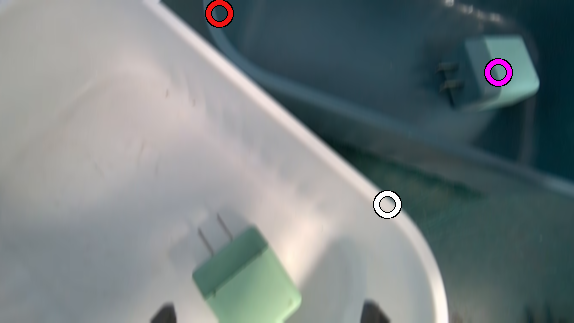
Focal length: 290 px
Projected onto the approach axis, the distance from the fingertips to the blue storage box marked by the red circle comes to 3.6in.
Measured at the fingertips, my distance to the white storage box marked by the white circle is 2.3in.
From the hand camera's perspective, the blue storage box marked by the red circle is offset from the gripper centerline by 3.0in up.
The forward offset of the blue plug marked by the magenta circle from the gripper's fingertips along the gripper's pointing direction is 4.8in.
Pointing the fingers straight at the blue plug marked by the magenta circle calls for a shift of 5.8in to the right and 1.7in up.
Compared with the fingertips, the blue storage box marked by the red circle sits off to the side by 1.0in to the left.
